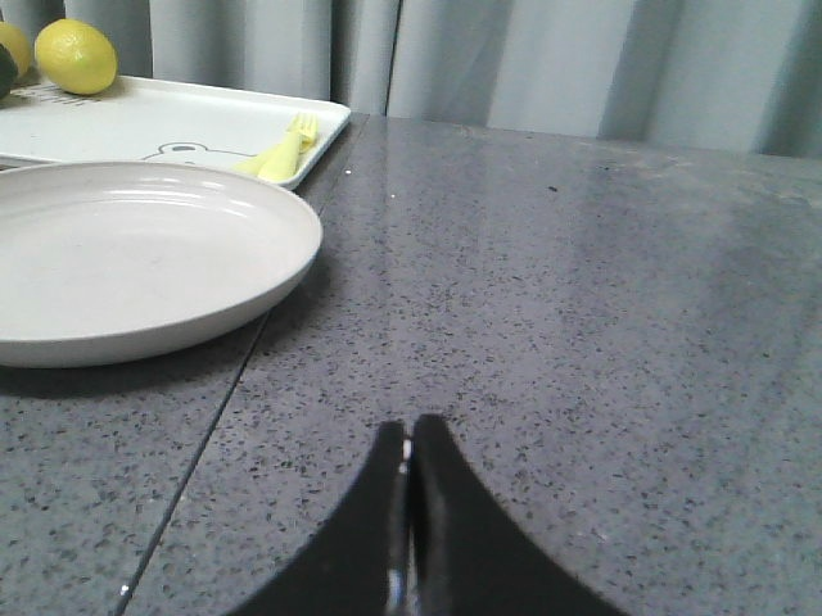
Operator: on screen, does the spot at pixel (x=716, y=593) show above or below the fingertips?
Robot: below
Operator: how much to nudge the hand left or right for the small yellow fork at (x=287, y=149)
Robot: left by 9.7 centimeters
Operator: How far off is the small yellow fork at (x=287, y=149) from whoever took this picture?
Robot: about 48.0 centimeters
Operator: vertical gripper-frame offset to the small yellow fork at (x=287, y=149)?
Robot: up by 0.5 centimeters
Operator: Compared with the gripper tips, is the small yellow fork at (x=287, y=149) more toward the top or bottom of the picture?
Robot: top
